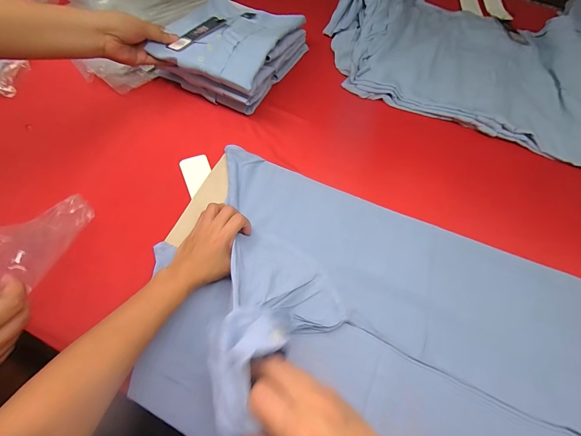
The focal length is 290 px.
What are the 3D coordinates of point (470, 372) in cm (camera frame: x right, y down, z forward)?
(23.8, 20.5, 39.7)

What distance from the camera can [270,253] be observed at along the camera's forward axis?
1.398 feet

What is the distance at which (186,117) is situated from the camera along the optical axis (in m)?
0.545

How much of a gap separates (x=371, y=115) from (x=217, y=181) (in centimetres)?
34.2

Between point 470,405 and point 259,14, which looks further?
point 259,14

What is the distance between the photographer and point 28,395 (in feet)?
0.802

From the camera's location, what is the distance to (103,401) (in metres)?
0.284

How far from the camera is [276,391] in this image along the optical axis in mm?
216

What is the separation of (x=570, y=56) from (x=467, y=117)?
0.932 feet

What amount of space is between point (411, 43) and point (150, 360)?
773 mm

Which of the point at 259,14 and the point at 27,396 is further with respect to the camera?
the point at 259,14

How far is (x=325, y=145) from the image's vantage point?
0.570 meters

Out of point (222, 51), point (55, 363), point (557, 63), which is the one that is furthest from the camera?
point (557, 63)

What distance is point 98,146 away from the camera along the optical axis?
51.4 cm

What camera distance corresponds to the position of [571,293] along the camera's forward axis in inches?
16.81

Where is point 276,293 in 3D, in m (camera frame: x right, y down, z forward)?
(-0.020, 0.100, 0.382)

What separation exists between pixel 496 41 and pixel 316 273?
0.680m

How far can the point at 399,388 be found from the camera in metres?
0.380

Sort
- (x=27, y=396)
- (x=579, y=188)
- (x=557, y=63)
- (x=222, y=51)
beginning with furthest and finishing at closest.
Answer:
(x=557, y=63), (x=579, y=188), (x=222, y=51), (x=27, y=396)

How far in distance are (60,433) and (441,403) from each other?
0.415 m

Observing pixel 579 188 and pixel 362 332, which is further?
pixel 579 188

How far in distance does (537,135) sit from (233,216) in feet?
1.941

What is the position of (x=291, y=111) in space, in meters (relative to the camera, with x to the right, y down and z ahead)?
(0.002, -0.217, 0.578)
